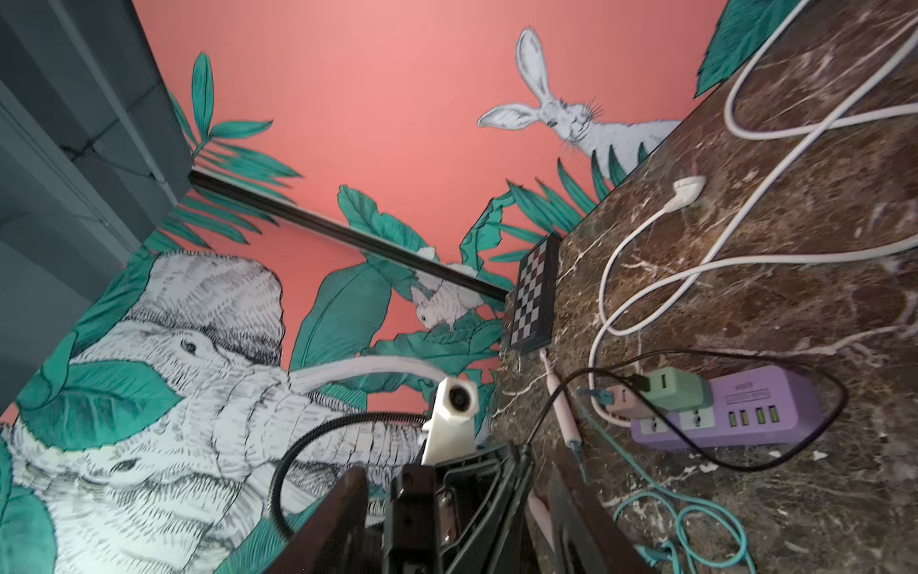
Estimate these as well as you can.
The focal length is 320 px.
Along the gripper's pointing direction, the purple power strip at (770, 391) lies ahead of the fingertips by 14.1 cm.
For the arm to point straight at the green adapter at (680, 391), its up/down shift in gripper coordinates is 11.7 cm down.
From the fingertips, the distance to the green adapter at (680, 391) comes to 28.8 cm.
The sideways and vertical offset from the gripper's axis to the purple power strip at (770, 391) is 25.6 cm right and 9.5 cm down.
